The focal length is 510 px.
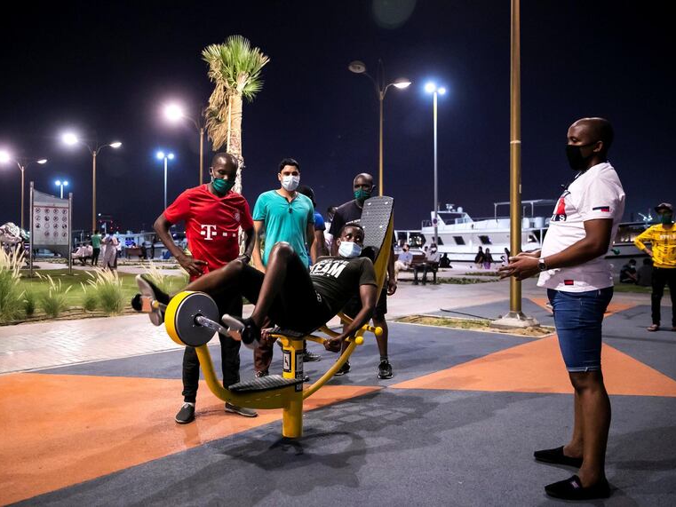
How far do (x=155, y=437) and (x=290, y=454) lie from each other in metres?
1.09

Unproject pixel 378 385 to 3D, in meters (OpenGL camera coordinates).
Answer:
(0.42, -1.37, -5.22)

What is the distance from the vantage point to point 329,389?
16.8 ft

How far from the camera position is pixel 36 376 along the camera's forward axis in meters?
5.56

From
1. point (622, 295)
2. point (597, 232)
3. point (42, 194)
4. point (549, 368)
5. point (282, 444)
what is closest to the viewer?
point (597, 232)

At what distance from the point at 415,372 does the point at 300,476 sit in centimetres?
291

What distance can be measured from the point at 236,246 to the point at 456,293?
11.5 m

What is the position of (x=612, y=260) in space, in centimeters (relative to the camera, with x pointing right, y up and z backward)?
(1157, -30, -2132)

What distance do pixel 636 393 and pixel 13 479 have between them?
201 inches

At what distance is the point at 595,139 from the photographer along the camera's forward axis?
297 centimetres

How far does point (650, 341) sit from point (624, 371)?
235 cm

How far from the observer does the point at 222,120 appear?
1586 cm

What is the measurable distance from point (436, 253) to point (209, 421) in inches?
712

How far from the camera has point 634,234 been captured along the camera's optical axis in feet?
88.8

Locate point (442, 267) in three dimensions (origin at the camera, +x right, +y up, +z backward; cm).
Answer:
(639, -87, -3085)

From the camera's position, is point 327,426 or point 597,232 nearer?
point 597,232

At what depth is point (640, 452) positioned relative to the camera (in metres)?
3.43

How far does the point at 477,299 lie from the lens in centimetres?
1350

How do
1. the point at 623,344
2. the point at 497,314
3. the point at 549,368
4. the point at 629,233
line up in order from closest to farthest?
the point at 549,368, the point at 623,344, the point at 497,314, the point at 629,233

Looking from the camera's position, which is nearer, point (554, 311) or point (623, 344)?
point (554, 311)

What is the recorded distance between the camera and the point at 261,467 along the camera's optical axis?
10.5 feet

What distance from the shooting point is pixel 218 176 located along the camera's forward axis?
4370 mm

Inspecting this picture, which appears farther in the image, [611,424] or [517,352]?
[517,352]
